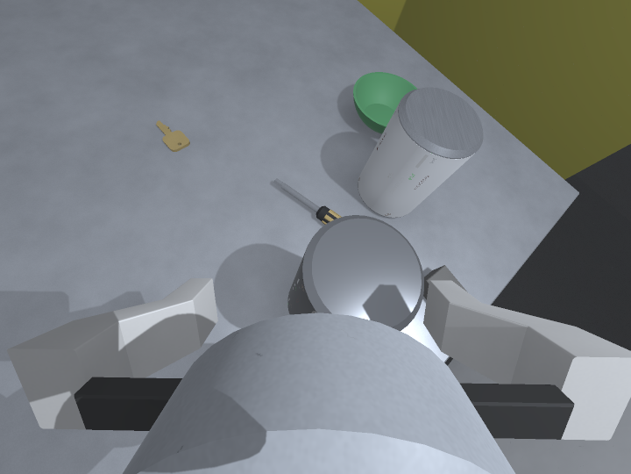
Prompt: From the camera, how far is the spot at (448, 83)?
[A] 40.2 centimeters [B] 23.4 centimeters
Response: A

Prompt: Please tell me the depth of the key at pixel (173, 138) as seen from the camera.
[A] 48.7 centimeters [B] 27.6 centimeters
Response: B

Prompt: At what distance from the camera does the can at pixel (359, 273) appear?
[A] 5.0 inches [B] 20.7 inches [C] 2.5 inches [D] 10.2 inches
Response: A

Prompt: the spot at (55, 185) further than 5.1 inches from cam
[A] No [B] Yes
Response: B

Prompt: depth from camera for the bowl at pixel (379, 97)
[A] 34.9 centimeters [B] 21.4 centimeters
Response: A

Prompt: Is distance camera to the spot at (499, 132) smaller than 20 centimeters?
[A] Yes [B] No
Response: B

